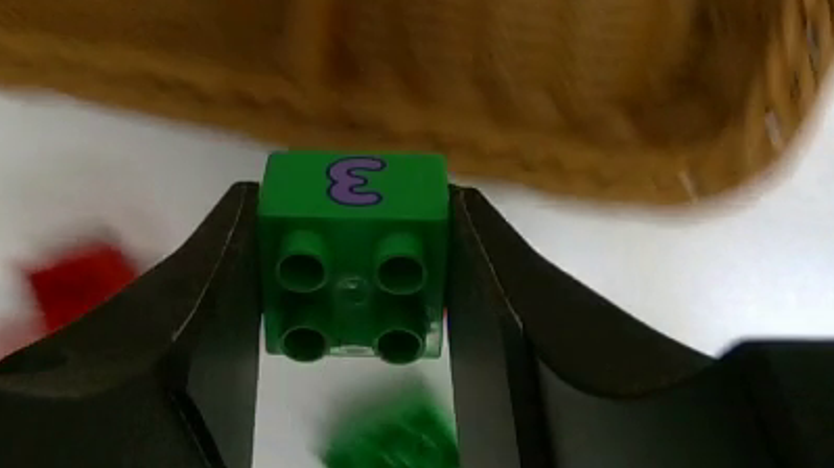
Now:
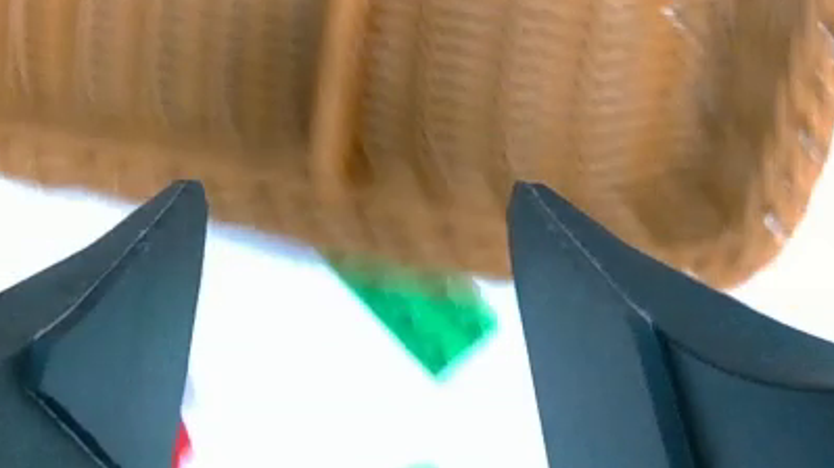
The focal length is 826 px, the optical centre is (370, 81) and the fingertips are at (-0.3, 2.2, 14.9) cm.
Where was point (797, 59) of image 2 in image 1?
out of view
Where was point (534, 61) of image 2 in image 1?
out of view
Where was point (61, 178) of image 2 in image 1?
[34, 83]
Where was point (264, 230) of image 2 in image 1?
[244, 132]
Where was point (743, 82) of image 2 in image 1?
out of view
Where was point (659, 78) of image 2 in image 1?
out of view
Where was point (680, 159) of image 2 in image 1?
[675, 60]
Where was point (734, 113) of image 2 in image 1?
[735, 13]
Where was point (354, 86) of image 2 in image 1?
out of view
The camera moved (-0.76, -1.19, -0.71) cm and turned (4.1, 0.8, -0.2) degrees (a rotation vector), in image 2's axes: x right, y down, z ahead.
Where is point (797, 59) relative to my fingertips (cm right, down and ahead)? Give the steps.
In image 1: out of view, so can't triangulate
Estimated depth ≈ 20.1 cm
Right of the camera = (x − centre x) × depth / focal length = (797 − 370) × 20.1 / 826 = 10.4 cm
Down from the camera = (y − centre y) × depth / focal length = (59 − 81) × 20.1 / 826 = -0.5 cm
From the fingertips = (right, down, depth) − fingertips = (10.4, -0.5, 20.1) − (-0.3, 2.2, 14.9) = (10.7, -2.7, 5.2) cm
Between the fingers? no
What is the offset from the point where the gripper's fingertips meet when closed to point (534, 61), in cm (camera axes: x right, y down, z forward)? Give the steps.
In image 1: out of view, so can't triangulate
Estimated depth ≈ 26.0 cm
Right of the camera = (x − centre x) × depth / focal length = (534 − 370) × 26.0 / 826 = 5.2 cm
Down from the camera = (y − centre y) × depth / focal length = (61 − 81) × 26.0 / 826 = -0.6 cm
From the fingertips = (right, down, depth) − fingertips = (5.2, -0.6, 26.0) − (-0.3, 2.2, 14.9) = (5.5, -2.8, 11.1) cm
Between the fingers? no
